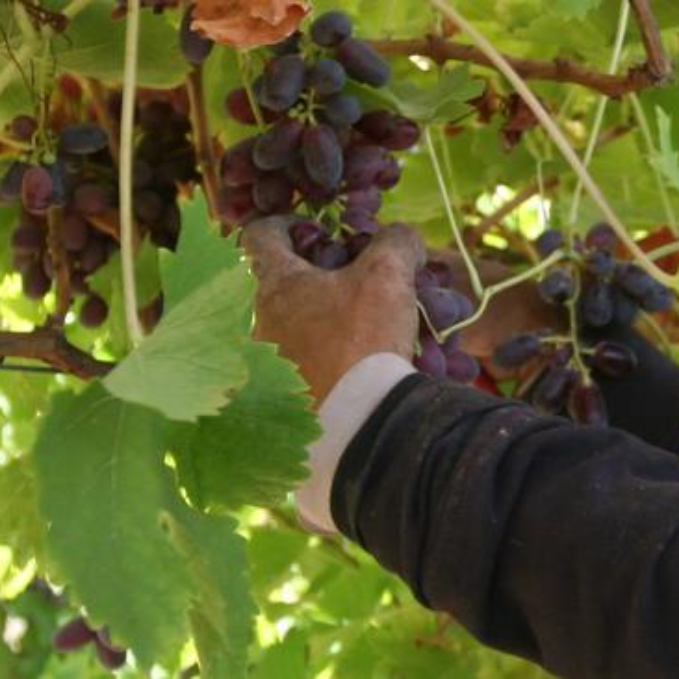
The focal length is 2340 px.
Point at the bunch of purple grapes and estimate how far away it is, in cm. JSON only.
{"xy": [334, 167], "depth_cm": 121.3}
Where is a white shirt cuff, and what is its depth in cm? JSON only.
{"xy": [344, 431], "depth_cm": 122.0}
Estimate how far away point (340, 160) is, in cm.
121.9
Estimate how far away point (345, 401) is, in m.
1.22
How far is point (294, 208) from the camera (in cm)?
127.0
